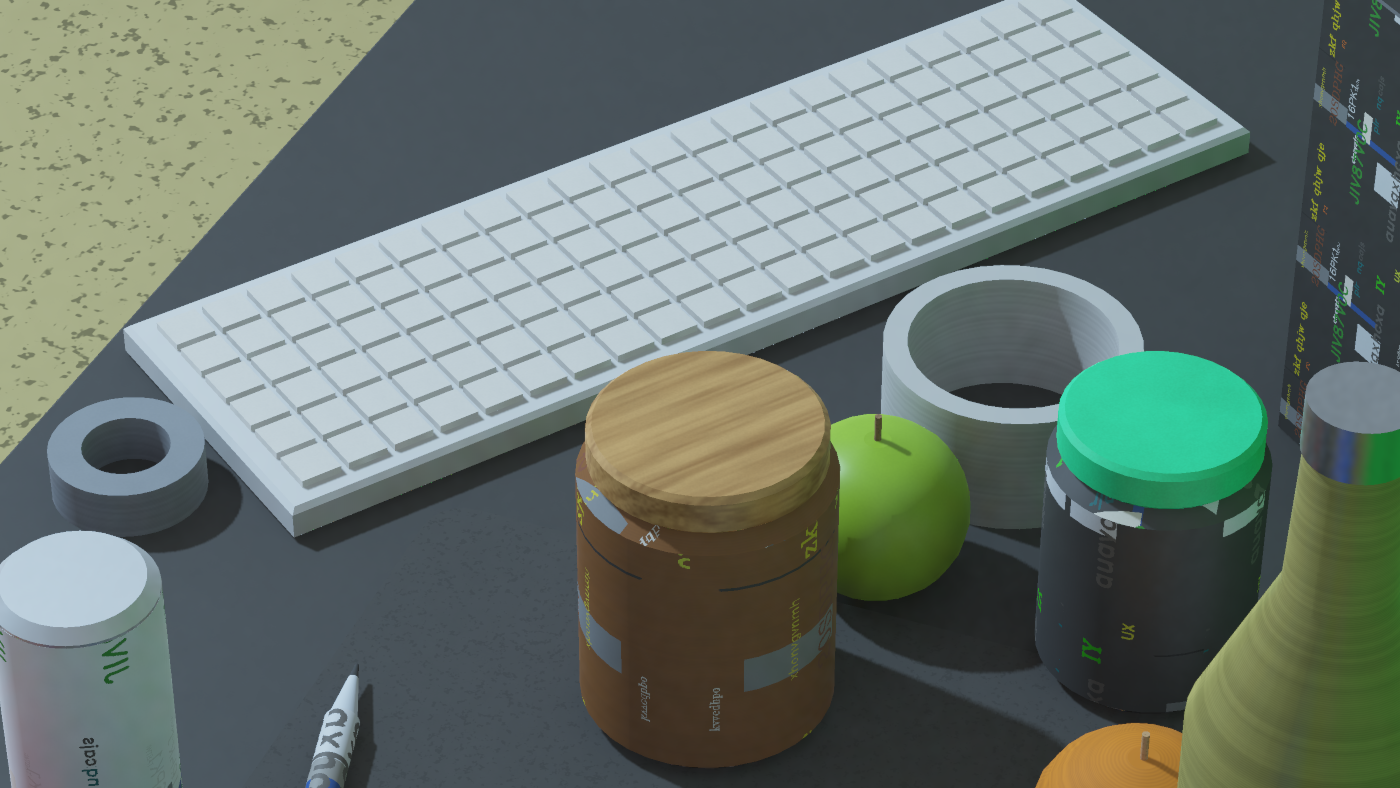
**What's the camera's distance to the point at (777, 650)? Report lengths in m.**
The z-distance from the camera to the point at (777, 650) is 1.40 m.

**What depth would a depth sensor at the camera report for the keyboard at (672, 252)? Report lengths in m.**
Judging by eye, the keyboard at (672, 252) is 1.63 m from the camera.

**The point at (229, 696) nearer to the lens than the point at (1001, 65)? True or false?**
True

